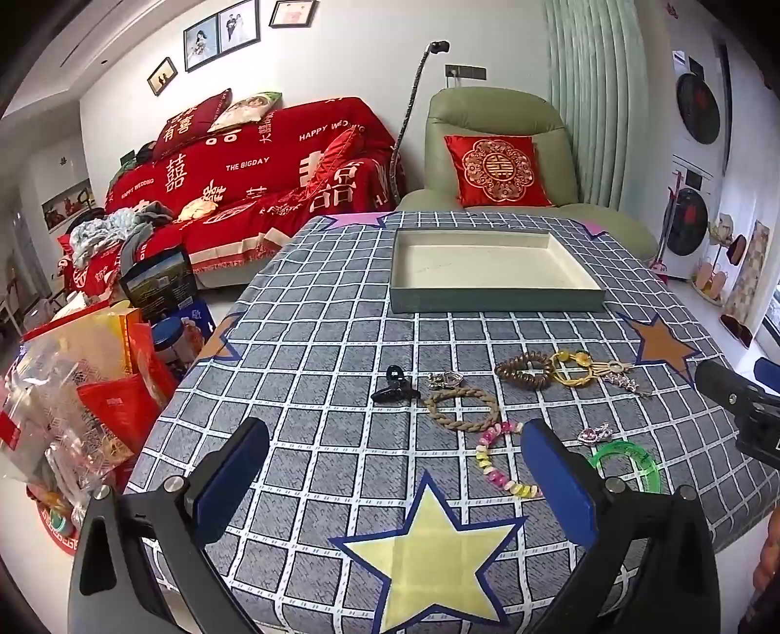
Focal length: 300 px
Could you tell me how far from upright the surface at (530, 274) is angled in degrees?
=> 89 degrees
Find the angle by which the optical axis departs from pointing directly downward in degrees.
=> 54 degrees
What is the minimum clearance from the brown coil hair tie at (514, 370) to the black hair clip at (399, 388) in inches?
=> 3 in
